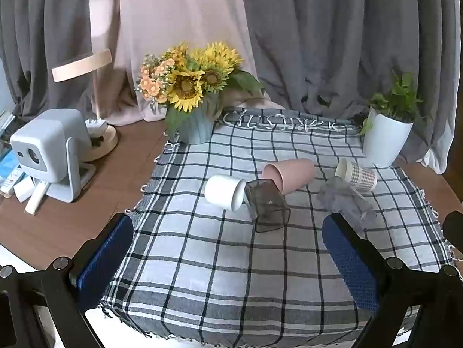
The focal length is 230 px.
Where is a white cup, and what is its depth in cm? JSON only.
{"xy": [225, 191], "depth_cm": 41.9}
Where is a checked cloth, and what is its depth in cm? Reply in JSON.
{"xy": [197, 274], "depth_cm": 33.2}
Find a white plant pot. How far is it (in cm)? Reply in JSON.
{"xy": [384, 140], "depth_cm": 51.9}
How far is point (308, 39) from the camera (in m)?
0.573
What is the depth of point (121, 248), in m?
0.090
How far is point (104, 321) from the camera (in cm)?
26.1
